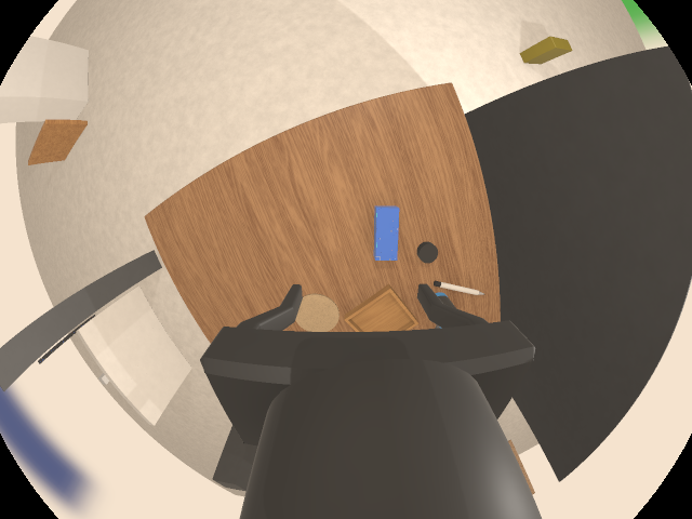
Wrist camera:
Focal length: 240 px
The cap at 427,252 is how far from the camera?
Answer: 0.434 m.
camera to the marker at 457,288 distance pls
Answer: 0.466 m.
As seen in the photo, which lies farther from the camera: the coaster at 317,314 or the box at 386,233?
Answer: The coaster.
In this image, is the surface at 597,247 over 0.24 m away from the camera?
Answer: Yes.
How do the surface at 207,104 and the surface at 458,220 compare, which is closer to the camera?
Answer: The surface at 458,220.
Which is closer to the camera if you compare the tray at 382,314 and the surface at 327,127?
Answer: The surface at 327,127.
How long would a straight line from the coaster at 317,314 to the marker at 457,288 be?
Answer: 0.301 m.
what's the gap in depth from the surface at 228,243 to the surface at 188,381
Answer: 1.199 m.
